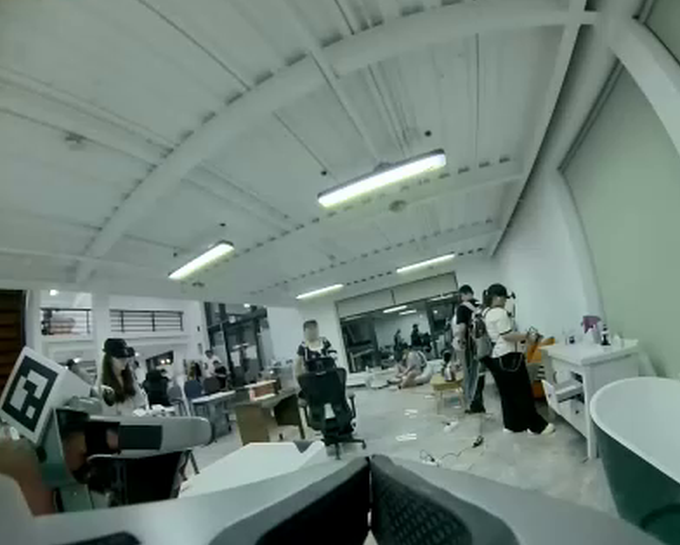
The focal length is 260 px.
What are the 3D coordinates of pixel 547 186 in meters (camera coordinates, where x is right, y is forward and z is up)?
(2.163, 2.331, 1.035)

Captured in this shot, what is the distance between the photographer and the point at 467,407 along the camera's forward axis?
2828mm

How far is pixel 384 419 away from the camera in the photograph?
3.461 metres

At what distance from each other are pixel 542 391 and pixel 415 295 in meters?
2.798

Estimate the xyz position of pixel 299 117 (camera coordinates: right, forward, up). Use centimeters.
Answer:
(-32.0, 192.4, 117.6)

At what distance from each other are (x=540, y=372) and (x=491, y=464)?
144.3 cm

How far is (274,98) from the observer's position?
1582 millimetres

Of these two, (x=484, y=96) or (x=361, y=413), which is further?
(x=361, y=413)

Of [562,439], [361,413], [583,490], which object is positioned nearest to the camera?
[583,490]

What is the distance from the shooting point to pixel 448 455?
188.3 cm

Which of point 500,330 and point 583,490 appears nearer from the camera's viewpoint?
point 583,490

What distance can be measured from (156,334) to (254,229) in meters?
3.265

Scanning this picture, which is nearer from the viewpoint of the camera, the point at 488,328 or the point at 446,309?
the point at 488,328

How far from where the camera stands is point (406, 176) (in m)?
2.290

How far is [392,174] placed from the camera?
2243 millimetres

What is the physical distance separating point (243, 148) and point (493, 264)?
430.7 centimetres

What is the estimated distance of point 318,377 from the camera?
2.577m

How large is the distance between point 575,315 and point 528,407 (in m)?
1.153

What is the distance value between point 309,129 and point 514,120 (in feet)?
5.998

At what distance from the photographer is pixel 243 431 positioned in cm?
283.7

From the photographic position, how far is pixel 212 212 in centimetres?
292.0

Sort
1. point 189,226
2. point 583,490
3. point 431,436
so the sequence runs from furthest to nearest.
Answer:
point 189,226 → point 431,436 → point 583,490

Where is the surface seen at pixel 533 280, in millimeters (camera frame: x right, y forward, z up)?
(2812, 3260, -3)
